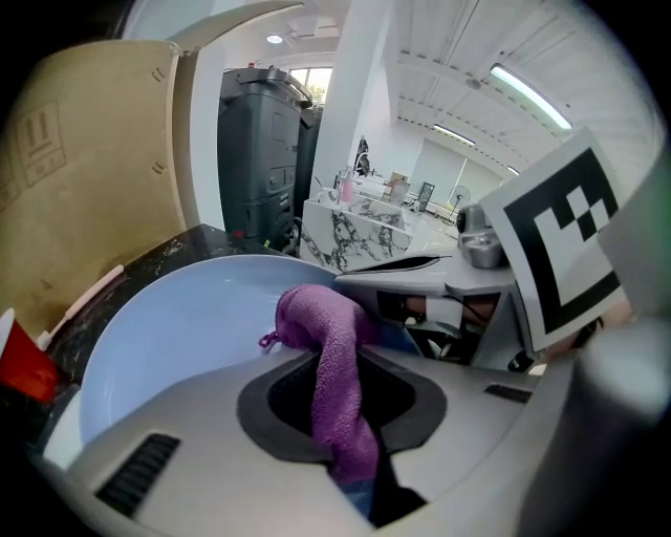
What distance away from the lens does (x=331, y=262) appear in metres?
0.74

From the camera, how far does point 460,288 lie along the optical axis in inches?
2.56

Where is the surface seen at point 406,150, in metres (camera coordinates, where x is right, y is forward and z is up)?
(2.136, 3.942, 3.664)

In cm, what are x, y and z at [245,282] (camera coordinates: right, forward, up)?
(-9.3, 15.0, -1.3)

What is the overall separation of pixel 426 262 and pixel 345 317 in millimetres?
80

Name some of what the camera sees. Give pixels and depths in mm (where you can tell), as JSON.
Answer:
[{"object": "pale blue plate", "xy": [177, 337]}, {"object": "purple cloth", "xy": [325, 345], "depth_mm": 87}]

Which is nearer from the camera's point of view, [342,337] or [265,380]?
[265,380]

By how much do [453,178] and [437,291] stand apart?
237.73 inches

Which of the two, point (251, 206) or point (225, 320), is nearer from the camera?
point (225, 320)

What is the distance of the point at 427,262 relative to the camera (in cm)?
11.9

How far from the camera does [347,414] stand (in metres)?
0.08

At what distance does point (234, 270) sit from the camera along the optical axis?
0.467 feet

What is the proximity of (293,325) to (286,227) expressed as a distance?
1024mm

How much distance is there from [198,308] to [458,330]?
0.20m

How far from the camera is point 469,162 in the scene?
11.442ft

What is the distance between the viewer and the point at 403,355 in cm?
8.2

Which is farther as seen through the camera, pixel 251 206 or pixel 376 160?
pixel 376 160

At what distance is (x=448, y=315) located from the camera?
3.02 inches
